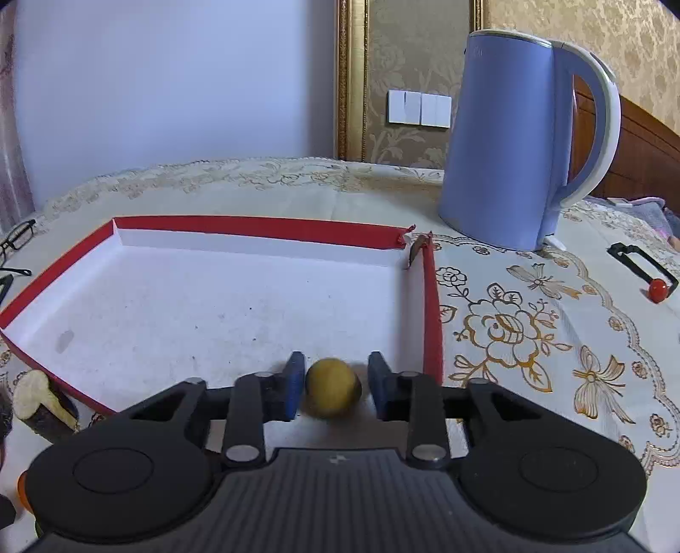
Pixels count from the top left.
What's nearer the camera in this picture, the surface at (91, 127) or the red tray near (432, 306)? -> red tray near (432, 306)
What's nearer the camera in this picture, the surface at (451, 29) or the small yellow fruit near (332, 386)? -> small yellow fruit near (332, 386)
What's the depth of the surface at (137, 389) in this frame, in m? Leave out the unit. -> 0.153
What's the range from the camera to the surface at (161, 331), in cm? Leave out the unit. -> 19.3
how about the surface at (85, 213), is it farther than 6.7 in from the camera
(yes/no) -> yes
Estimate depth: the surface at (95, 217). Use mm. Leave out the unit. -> 380
